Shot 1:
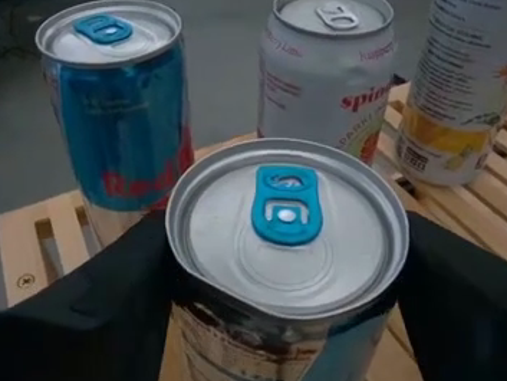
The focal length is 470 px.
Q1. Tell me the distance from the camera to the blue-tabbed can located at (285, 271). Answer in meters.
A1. Roughly 0.085 m

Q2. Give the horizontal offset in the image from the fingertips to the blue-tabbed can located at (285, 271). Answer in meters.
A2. 0.003 m to the left

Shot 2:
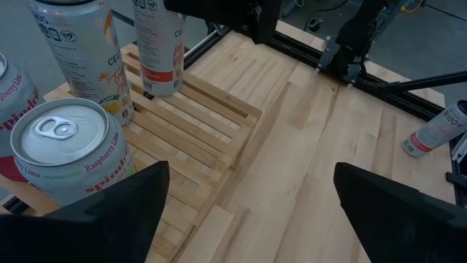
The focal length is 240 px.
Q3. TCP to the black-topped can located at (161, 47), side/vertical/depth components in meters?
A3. 0.096 m to the left, 0.056 m up, 0.195 m forward

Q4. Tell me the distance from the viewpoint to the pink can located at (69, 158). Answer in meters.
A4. Roughly 0.144 m

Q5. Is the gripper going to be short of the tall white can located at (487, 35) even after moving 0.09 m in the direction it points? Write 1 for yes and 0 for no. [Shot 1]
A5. 1

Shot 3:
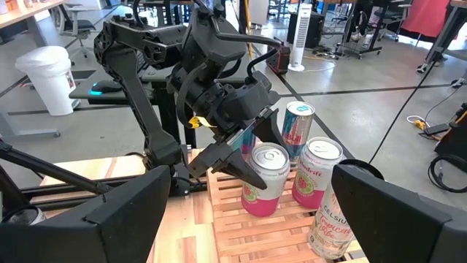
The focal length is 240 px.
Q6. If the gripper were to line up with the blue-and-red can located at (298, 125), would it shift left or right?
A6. Right

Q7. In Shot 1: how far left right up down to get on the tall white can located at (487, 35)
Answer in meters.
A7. 0.105 m to the right, 0.035 m up

